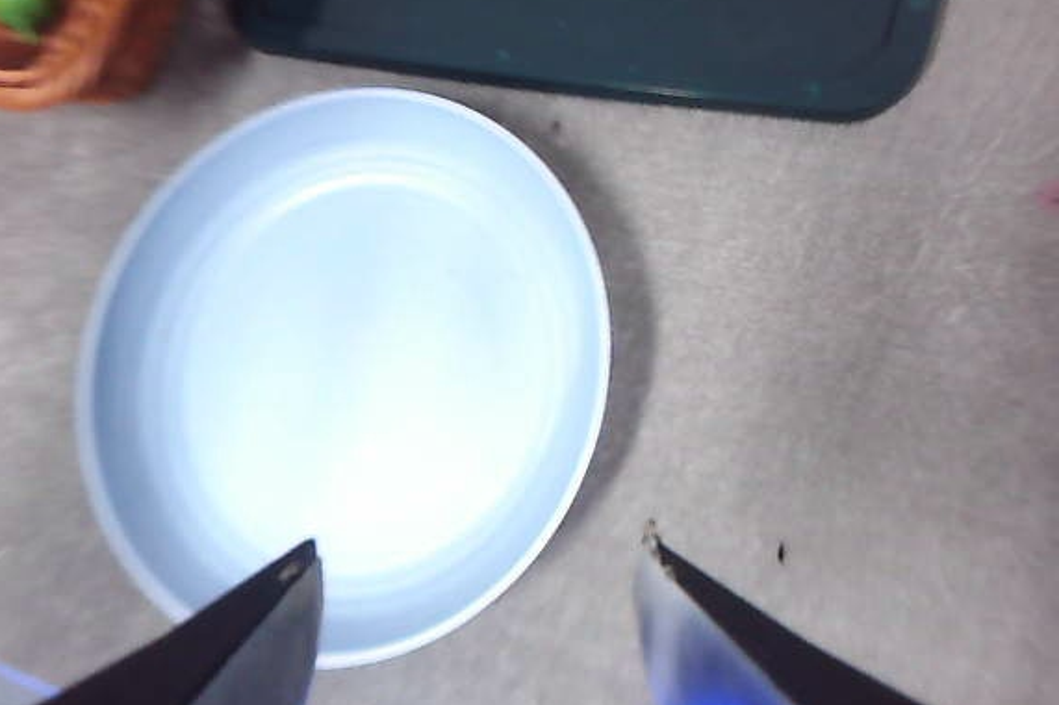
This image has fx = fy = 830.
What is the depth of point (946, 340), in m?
0.25
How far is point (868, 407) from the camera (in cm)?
25.6
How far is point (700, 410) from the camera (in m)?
0.27
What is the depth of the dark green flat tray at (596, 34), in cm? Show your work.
Physical size ≈ 25.6 cm
Edges: (245, 39), (935, 39)
Size in pixels = 935 - 245 = 690 px
Depth = focal length · physical size / size in pixels = 830 · 25.6 / 690 = 30.8 cm
